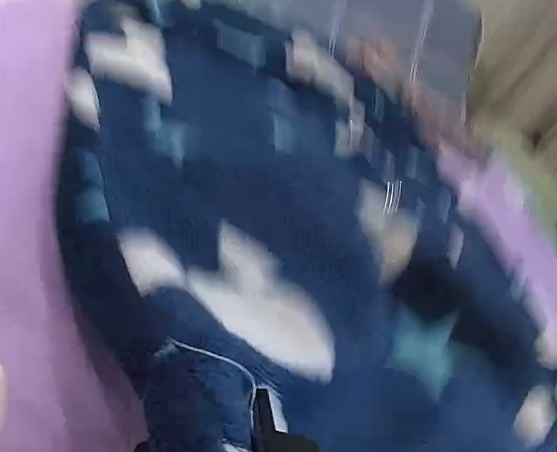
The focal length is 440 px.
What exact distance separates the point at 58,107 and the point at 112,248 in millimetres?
123

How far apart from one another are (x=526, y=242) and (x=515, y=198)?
1.671ft

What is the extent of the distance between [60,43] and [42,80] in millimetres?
61

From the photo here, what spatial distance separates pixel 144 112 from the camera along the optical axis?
0.227 m

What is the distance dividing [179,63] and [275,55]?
11.3 cm

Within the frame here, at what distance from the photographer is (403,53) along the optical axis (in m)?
1.274

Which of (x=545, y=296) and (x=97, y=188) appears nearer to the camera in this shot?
(x=97, y=188)

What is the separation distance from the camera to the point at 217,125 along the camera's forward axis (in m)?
0.256

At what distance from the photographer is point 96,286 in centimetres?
14.5

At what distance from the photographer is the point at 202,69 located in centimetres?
30.2

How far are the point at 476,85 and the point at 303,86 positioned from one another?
1.560m

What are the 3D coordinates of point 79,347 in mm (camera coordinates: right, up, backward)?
(-69, -41, -138)

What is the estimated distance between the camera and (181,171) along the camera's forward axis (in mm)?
208

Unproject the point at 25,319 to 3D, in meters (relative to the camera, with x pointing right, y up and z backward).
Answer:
(-0.088, -0.030, -0.132)

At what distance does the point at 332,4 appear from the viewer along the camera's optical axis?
1130mm

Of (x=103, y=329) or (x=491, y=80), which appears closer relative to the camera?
(x=103, y=329)

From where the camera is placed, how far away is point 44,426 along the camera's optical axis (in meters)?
0.111

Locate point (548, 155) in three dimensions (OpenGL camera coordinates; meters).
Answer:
(0.991, 0.292, -1.374)

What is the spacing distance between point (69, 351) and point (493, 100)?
6.220 feet

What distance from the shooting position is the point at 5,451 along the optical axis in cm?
9.8

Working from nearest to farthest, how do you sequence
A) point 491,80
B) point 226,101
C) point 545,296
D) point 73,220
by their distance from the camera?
1. point 73,220
2. point 226,101
3. point 545,296
4. point 491,80

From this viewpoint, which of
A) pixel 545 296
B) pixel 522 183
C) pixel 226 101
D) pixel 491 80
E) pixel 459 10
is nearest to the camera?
pixel 226 101

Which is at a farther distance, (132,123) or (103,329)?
(132,123)
